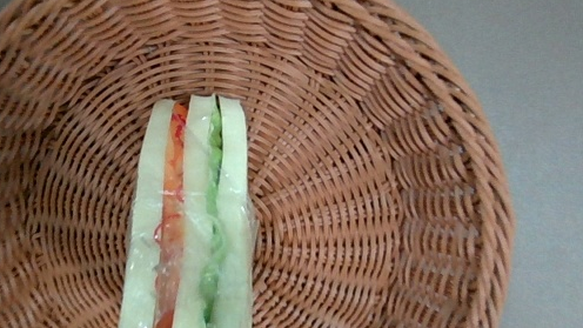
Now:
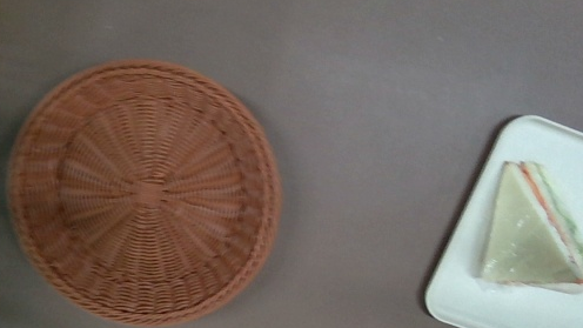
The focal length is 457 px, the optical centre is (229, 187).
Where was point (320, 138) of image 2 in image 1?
[564, 278]
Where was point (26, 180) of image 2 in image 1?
out of view
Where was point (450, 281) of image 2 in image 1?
out of view
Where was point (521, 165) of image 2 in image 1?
out of view
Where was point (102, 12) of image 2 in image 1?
out of view
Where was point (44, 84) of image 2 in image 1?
out of view
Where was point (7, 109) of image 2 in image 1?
out of view
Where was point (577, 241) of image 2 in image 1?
out of view
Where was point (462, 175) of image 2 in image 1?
out of view
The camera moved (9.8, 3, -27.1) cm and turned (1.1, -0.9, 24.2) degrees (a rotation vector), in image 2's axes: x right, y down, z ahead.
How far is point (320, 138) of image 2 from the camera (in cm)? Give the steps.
Same point in image 1: (564, 278)
Lens distortion: small
Without the rotation = (564, 278) rotated by (-1.1, 0.9, -24.2) degrees = (585, 139)
Shift in x = 585 − 320 = 265 px
Pixels from centre = 585 − 229 = 356 px
Depth = (focal length × move right − pixels from centre × move ahead) / shift = (457 × 9.8 − 356 × (-27.1)) / 265 = (4478.6 − (-9647.6)) / 265 = 14126.2 / 265 = 53.3 cm
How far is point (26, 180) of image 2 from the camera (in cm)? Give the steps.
Same point in image 1: out of view, so can't triangulate
Depth ≈ 49.9 cm
